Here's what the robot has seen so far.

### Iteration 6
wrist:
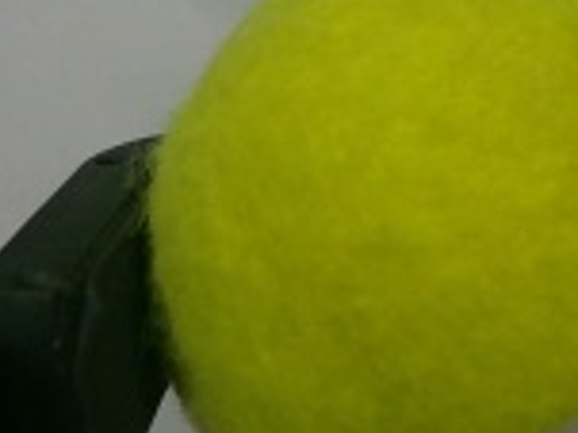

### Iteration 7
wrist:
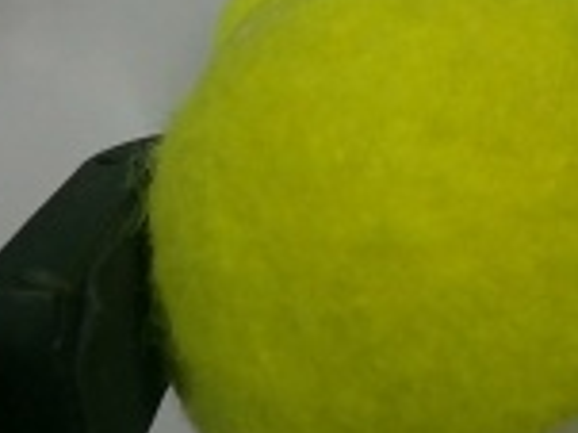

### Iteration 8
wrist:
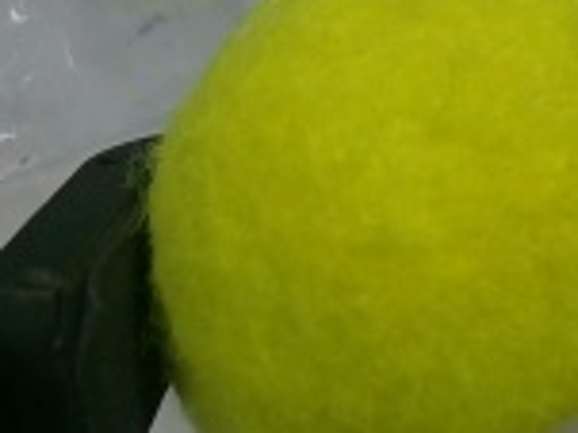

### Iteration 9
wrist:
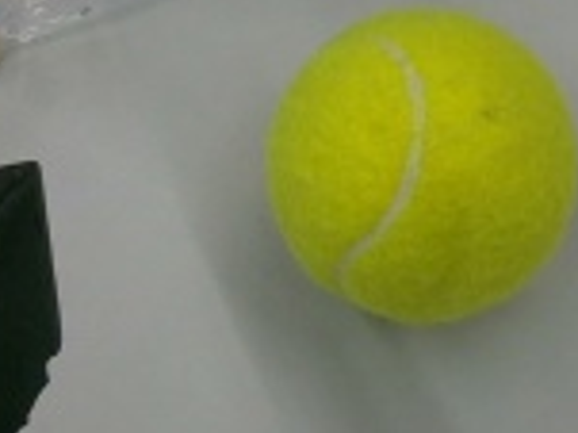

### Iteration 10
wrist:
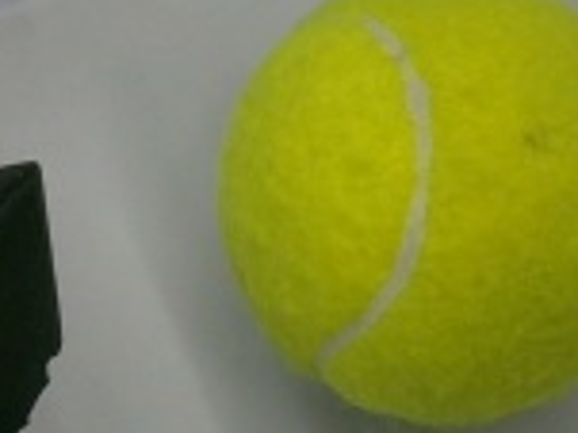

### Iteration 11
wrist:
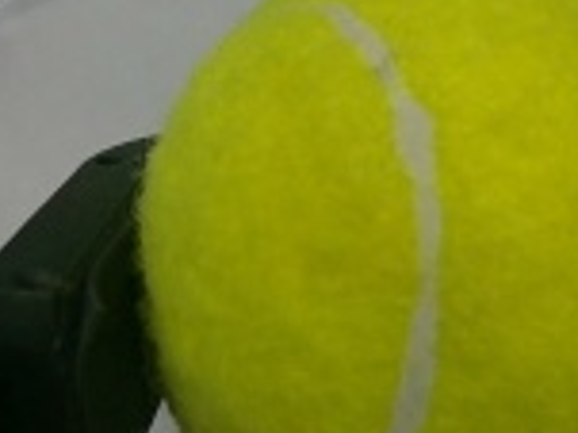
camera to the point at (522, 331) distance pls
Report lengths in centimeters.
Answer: 5.9 centimetres
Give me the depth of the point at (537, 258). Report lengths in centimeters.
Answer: 5.9 centimetres
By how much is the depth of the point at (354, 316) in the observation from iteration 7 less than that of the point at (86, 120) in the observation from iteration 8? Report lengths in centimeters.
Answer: 21.8 centimetres
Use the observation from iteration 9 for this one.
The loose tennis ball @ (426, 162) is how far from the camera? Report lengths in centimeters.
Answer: 14.5 centimetres
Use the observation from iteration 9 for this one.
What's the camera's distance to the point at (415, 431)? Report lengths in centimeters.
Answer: 19.2 centimetres
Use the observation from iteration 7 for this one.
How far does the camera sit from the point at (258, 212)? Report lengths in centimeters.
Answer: 7.4 centimetres
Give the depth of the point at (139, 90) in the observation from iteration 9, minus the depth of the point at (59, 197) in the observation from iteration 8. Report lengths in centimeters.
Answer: 13.4 centimetres
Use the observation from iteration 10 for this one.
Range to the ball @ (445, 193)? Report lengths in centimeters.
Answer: 9.2 centimetres
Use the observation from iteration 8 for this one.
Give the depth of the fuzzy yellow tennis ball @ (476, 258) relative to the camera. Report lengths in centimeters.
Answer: 6.7 centimetres
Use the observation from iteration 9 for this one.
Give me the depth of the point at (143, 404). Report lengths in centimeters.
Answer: 19.8 centimetres
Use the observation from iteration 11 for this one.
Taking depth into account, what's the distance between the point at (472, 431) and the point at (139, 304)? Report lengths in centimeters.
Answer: 3.6 centimetres
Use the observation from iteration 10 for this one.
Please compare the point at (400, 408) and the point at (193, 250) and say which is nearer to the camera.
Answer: the point at (400, 408)
